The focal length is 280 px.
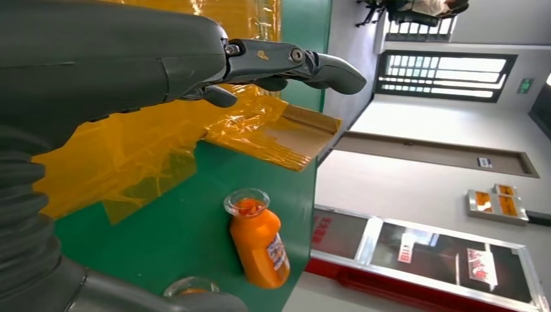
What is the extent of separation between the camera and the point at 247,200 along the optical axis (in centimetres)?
53.6
